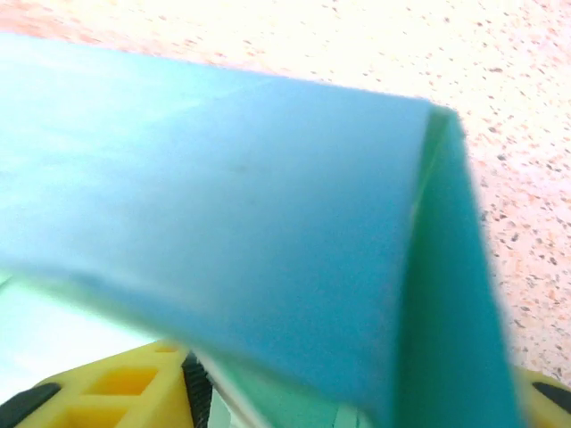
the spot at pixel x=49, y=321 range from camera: 13.2 cm
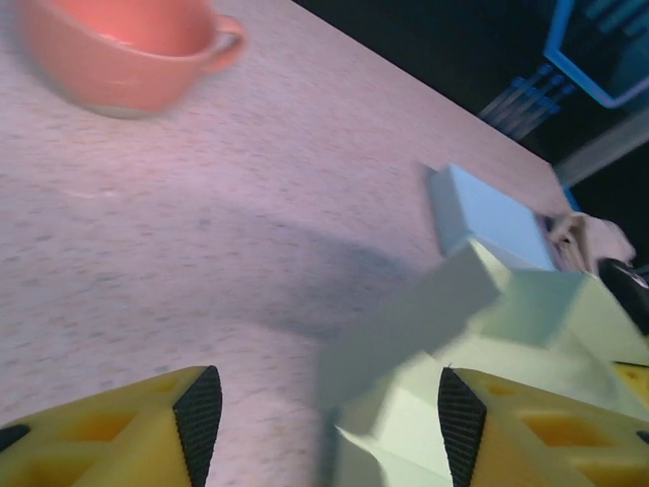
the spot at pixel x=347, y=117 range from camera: 46.2 cm
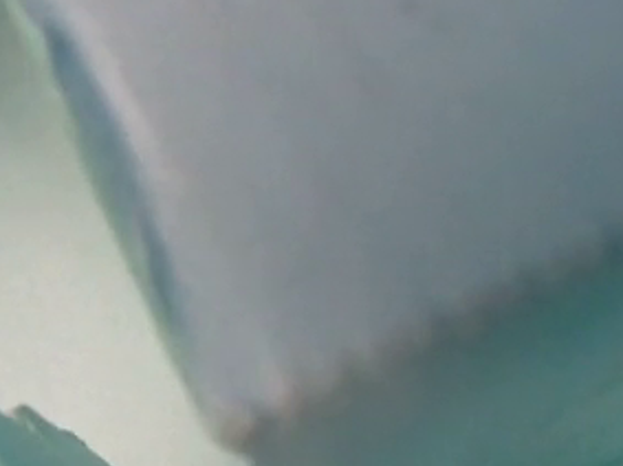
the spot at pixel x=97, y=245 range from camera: 16.5 cm
